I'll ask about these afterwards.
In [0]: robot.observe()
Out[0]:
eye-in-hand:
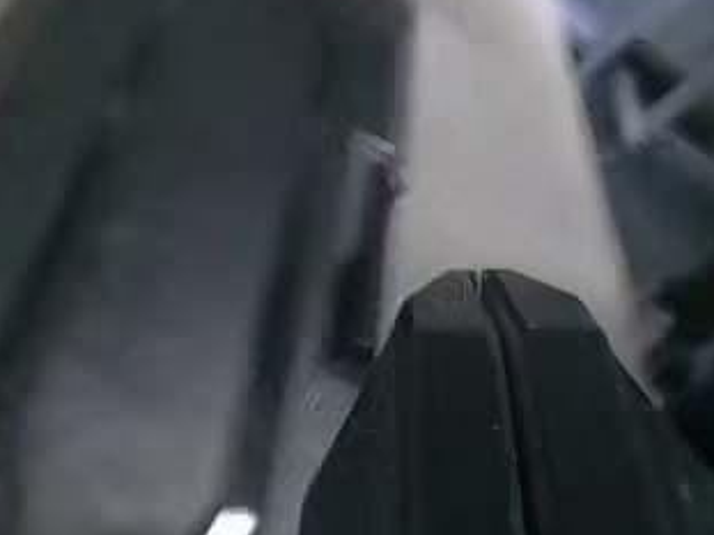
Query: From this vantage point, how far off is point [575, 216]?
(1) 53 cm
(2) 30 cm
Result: 2
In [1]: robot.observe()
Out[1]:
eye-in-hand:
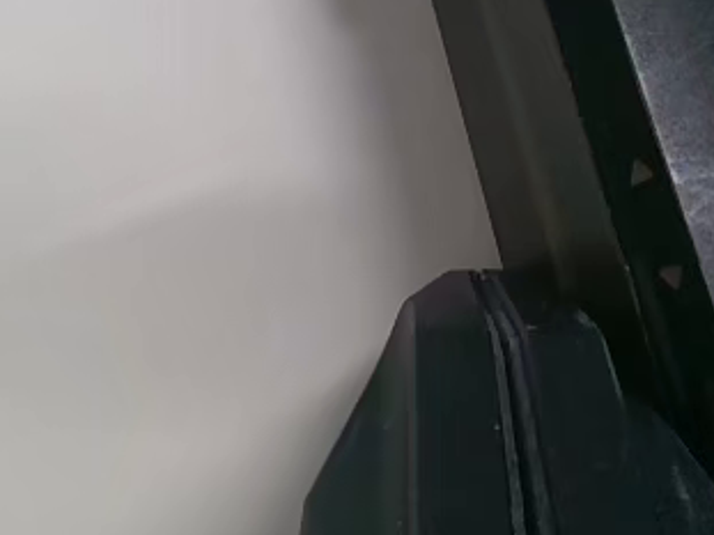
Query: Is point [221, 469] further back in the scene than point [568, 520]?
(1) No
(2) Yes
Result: 2
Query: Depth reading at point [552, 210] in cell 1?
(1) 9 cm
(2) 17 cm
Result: 1
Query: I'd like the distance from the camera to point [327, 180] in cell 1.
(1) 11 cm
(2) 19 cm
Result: 1
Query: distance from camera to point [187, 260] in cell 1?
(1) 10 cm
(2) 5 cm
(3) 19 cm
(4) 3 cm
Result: 1
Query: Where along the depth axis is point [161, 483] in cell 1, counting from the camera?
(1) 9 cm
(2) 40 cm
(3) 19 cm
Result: 1
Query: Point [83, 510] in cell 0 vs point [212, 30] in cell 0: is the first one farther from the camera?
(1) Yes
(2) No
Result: 2
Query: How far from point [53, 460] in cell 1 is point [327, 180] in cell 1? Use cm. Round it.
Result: 4 cm
